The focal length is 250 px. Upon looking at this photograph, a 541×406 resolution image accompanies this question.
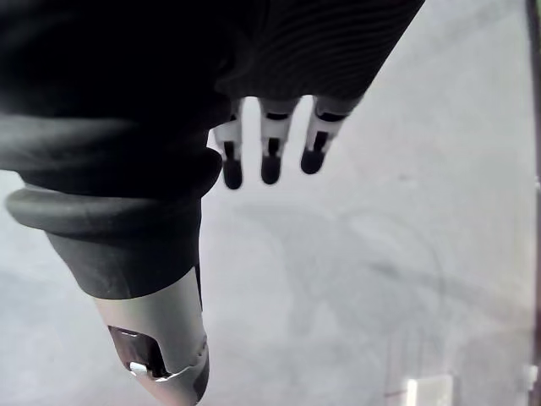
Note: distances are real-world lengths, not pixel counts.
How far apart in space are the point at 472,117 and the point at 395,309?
310mm

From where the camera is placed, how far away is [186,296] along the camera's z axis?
3.08 inches

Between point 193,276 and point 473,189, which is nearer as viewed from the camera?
point 193,276

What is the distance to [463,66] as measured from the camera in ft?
1.229

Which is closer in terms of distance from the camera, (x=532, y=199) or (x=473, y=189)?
(x=473, y=189)

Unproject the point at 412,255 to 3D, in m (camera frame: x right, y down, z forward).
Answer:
(0.180, 0.052, 0.305)

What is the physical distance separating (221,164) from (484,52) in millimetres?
557

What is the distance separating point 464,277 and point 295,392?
0.280 meters

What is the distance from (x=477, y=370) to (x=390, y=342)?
185 mm

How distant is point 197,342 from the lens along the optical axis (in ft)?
0.293

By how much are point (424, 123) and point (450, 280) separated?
20.8 cm

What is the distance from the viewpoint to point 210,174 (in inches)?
2.63

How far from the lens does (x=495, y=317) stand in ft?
1.217

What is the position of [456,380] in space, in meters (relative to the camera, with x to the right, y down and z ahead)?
(0.253, 0.221, 0.326)

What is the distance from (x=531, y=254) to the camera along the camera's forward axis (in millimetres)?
427

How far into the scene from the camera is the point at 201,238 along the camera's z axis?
0.670ft

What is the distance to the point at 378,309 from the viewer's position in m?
0.277

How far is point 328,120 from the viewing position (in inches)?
4.93

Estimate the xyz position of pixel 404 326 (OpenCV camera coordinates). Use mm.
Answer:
(164, 132, 293)

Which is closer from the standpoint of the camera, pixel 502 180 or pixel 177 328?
pixel 177 328

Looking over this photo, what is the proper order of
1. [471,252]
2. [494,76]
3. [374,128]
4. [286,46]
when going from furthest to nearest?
[494,76]
[471,252]
[374,128]
[286,46]

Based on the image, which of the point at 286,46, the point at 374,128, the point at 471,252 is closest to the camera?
the point at 286,46
